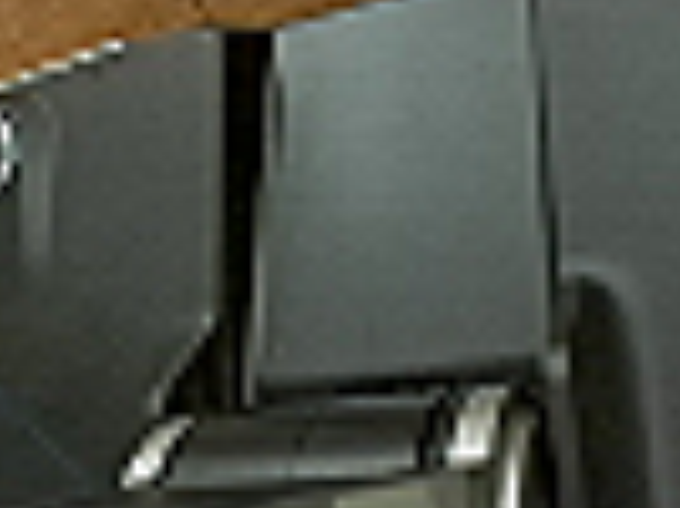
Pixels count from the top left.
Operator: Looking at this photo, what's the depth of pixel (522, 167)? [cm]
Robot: Roughly 48.7 cm.
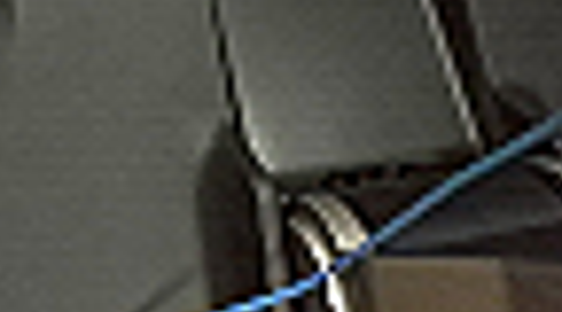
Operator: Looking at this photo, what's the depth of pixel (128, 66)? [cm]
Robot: Roughly 42.7 cm.
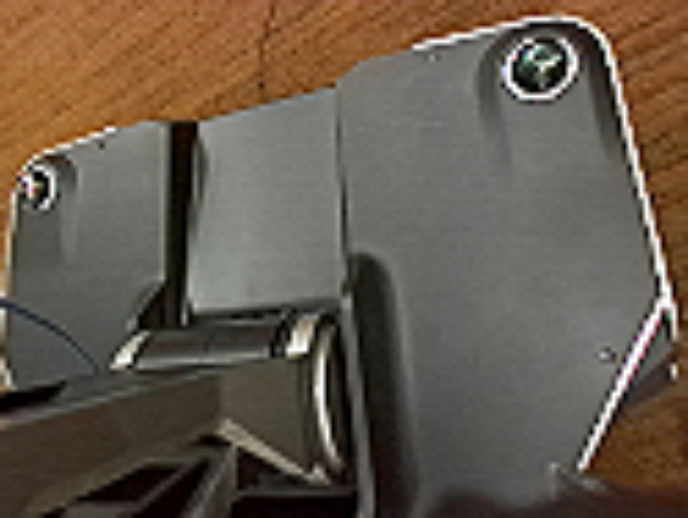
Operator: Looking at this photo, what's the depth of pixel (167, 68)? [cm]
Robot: Roughly 82.7 cm.
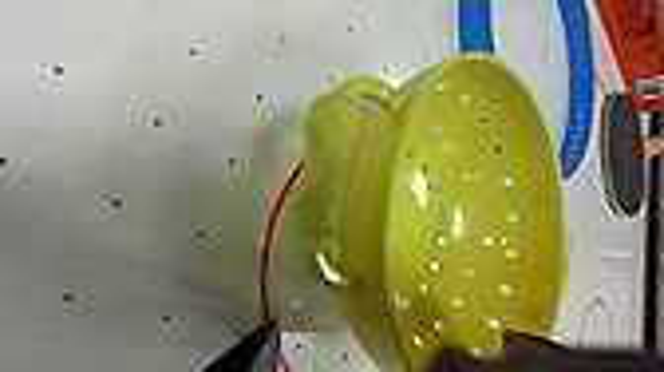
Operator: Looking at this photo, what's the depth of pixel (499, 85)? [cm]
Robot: Roughly 13.5 cm.
